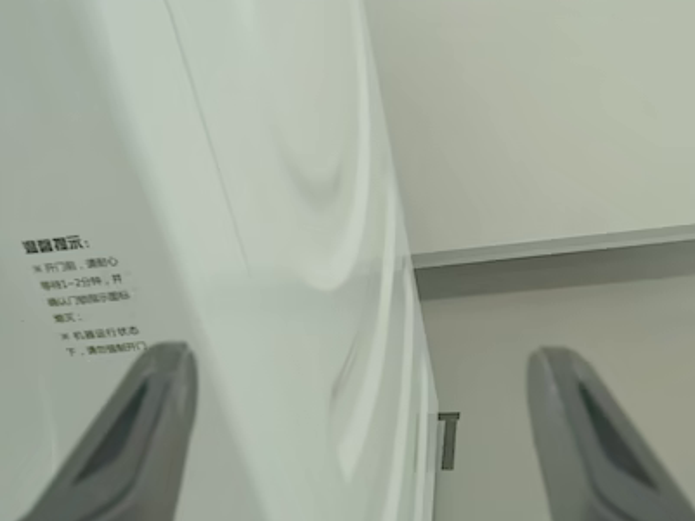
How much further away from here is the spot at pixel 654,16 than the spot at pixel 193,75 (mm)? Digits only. 520
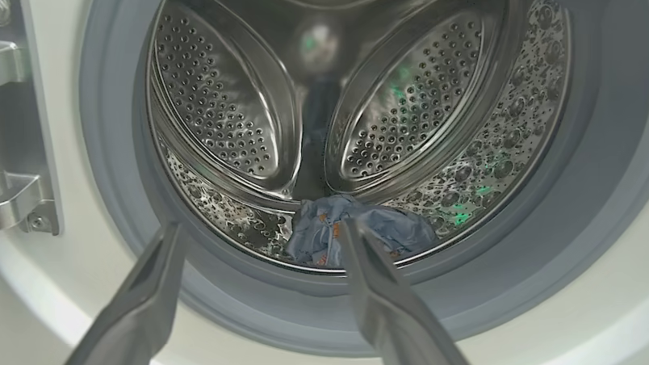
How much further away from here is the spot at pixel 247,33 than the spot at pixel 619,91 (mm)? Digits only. 216
